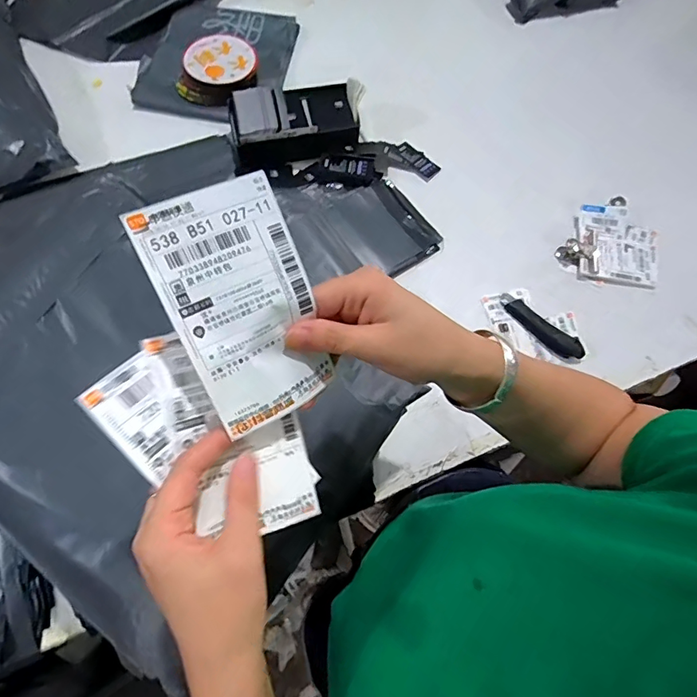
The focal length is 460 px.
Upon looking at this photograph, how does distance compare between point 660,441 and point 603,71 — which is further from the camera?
point 603,71

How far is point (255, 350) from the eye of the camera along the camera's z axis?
250mm

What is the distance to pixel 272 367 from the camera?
0.259 metres

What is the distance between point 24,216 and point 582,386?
81.4 centimetres

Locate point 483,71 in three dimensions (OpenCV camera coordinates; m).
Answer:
(0.307, -0.629, 1.061)

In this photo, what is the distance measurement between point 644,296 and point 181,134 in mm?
846

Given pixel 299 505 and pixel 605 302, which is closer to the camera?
pixel 299 505

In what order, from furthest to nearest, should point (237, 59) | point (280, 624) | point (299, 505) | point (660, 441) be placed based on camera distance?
point (280, 624) → point (237, 59) → point (660, 441) → point (299, 505)

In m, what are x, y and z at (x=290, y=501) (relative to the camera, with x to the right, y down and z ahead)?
(-0.036, 0.096, 0.284)

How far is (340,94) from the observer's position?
81.3 centimetres

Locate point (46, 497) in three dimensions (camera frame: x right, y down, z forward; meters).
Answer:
(-0.260, 0.129, 0.389)

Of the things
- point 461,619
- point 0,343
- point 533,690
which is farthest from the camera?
point 0,343

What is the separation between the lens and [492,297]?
0.747m

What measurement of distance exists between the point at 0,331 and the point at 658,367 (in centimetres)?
86.5

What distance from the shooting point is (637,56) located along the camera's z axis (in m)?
1.039

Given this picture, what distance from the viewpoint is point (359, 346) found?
262mm

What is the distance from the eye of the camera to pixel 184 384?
0.262 meters

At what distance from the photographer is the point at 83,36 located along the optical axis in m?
0.887

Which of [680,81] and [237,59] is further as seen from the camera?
[680,81]

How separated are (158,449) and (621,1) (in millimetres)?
1264

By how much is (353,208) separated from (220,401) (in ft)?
1.965

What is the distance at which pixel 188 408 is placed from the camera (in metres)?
0.262

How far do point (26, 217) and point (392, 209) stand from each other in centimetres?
58.7
